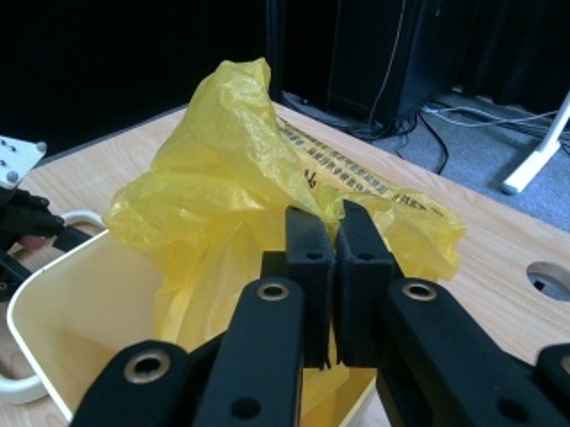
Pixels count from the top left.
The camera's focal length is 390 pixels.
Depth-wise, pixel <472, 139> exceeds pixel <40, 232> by 1.4 metres.
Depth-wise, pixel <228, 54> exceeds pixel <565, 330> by 1.3 metres.
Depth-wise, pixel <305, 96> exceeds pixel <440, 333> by 1.8 metres.
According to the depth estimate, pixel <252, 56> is 1.6 metres from the camera.
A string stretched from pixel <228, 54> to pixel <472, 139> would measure 1.1 metres.
